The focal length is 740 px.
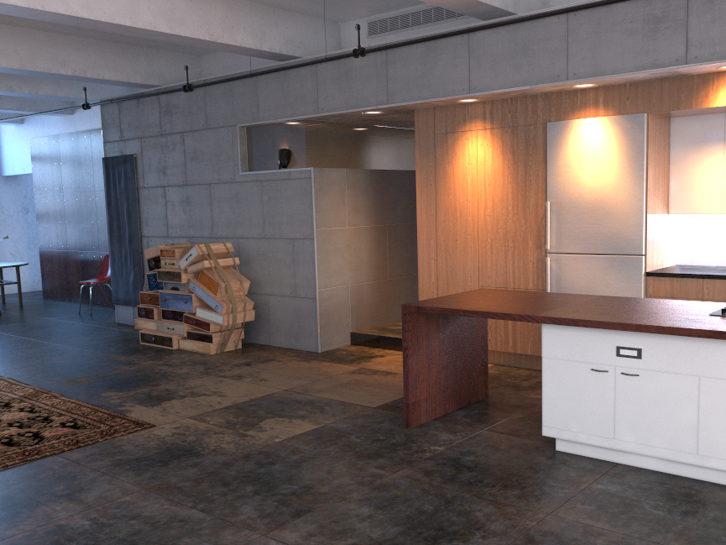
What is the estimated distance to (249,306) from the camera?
8975mm

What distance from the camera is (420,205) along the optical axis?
8.18m

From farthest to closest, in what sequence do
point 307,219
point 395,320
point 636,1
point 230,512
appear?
point 395,320 > point 307,219 > point 636,1 > point 230,512

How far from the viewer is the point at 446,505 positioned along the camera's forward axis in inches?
166

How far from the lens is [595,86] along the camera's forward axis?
670 centimetres

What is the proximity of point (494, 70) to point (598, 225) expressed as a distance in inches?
67.6

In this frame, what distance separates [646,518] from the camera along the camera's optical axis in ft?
12.8

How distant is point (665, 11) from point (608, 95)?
0.98m

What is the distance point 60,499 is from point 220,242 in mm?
4927

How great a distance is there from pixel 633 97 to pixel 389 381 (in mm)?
3423

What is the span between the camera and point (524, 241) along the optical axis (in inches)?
290

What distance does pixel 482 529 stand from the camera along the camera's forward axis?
3.87m

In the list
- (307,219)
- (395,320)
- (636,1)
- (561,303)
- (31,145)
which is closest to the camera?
(561,303)

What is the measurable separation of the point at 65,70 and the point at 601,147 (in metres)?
6.87

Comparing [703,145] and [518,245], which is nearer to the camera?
[703,145]

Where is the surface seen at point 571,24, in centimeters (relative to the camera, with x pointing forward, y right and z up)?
(634, 178, 211)

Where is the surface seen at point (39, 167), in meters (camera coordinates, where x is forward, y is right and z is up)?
(14.85, -6.32, 2.04)

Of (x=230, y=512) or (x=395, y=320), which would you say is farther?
(x=395, y=320)

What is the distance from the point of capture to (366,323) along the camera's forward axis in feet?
30.7

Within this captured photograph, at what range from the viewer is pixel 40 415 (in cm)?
639

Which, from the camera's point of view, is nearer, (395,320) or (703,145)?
(703,145)

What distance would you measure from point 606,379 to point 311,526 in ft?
6.85

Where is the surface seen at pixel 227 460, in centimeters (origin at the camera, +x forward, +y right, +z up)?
(511, -93, -129)
